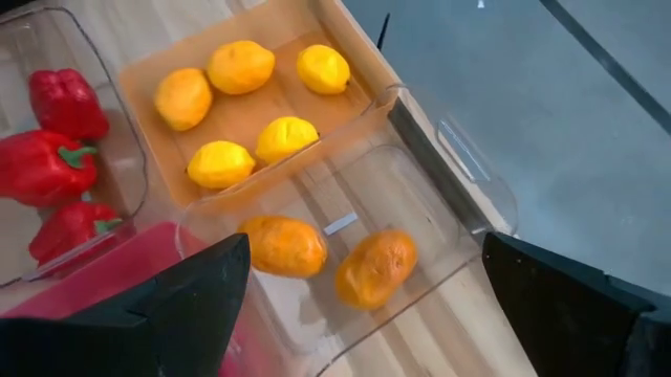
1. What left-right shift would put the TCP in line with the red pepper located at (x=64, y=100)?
Approximately 11.6 inches to the left.
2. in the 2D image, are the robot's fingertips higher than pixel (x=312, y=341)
Yes.
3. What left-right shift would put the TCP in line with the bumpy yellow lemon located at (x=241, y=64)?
Approximately 5.0 inches to the left.
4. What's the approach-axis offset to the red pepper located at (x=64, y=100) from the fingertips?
10.1 inches from the fingertips.
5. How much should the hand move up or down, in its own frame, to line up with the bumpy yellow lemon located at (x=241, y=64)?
Shift 2.1 inches up.
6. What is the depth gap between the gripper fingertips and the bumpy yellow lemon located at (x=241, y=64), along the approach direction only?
Around 12.4 inches to go.
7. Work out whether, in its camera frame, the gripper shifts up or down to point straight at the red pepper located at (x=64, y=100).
Up, in the camera frame.
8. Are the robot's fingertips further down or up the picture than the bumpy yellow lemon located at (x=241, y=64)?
The robot's fingertips are further down in the picture.
